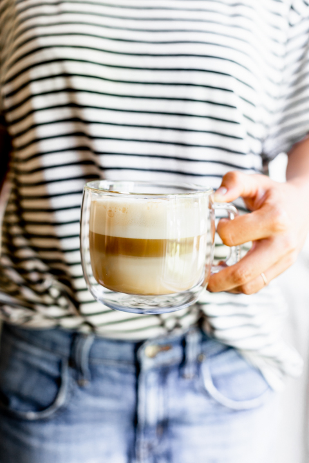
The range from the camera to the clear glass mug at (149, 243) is 32 cm.
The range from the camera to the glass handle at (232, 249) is 37 cm.
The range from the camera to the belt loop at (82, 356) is 47 cm.
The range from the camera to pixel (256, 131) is 45 cm.
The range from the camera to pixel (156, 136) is 44 cm.
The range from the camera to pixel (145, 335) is 47 cm.
